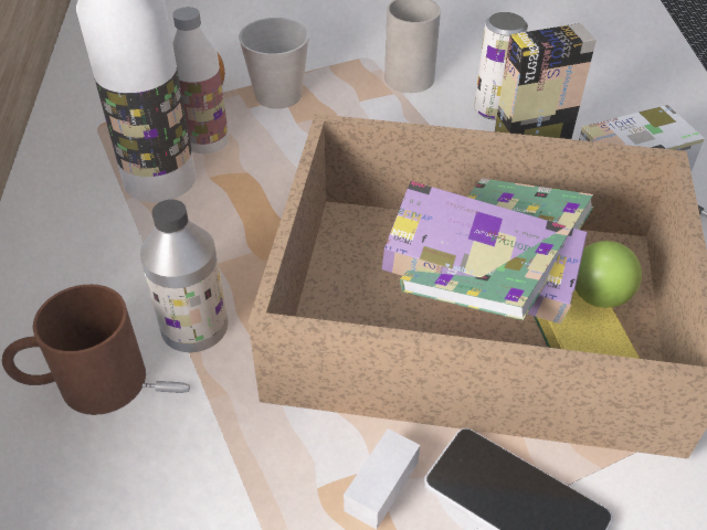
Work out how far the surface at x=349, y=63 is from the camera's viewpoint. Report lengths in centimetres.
Close to 117.3 centimetres.
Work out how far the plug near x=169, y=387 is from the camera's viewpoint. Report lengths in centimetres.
Close to 77.4 centimetres.
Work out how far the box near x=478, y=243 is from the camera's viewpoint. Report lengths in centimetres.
Close to 75.9 centimetres.
